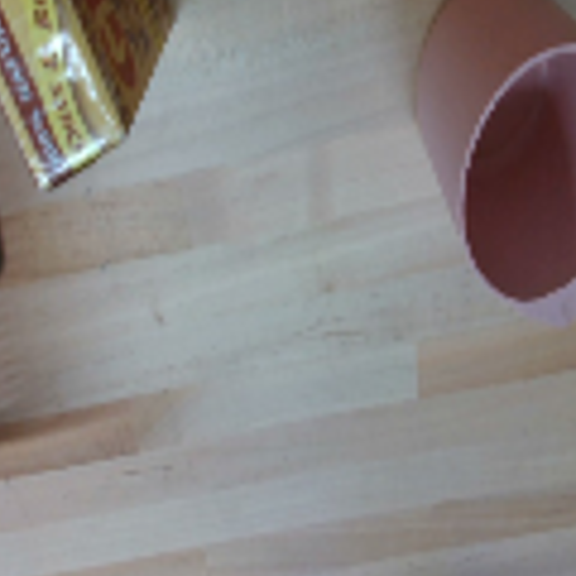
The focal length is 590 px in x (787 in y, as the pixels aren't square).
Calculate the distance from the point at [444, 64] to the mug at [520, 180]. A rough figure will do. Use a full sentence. Between the point at [444, 64] and the mug at [520, 180], the distance is 69 millimetres.
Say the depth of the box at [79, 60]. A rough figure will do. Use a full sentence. Measured from the camera, the box at [79, 60] is 187 millimetres away.
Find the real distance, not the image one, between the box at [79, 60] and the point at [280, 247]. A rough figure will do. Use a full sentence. The distance from the box at [79, 60] to the point at [280, 247] is 187 millimetres.
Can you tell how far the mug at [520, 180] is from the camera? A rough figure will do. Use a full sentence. From the viewpoint of this photo, the mug at [520, 180] is 317 millimetres away.
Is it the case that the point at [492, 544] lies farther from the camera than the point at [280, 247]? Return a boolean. true
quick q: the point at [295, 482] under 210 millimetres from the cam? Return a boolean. false
